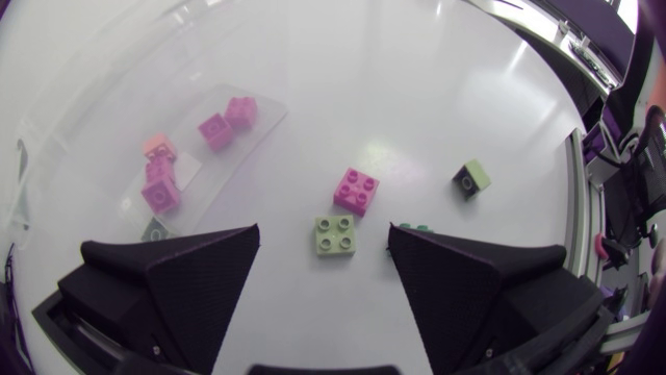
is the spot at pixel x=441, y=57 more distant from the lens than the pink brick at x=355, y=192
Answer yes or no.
yes
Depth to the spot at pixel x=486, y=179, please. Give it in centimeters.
Its depth is about 19.3 centimeters.
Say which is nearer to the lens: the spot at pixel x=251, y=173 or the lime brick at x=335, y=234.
That would be the lime brick at x=335, y=234.
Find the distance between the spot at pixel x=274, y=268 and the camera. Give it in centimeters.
That's 19.1 centimeters.
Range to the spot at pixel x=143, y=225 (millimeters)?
The camera is 207 millimeters from the spot at pixel x=143, y=225.
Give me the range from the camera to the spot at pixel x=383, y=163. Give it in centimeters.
Approximately 24.2 centimeters.
